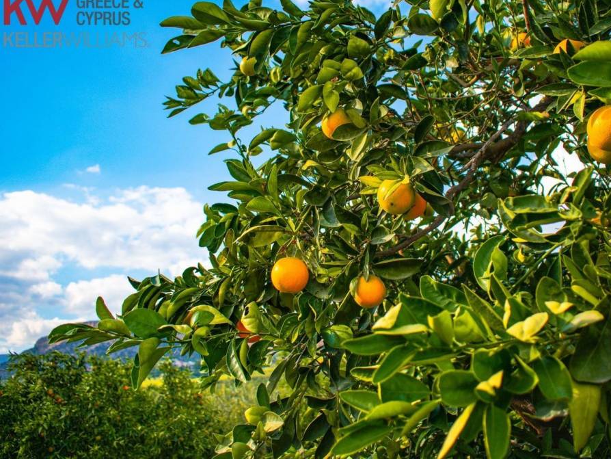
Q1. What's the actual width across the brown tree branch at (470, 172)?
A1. 23 mm.

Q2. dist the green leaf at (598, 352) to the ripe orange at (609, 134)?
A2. 345 mm.

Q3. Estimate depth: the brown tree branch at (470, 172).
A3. 1316 mm.

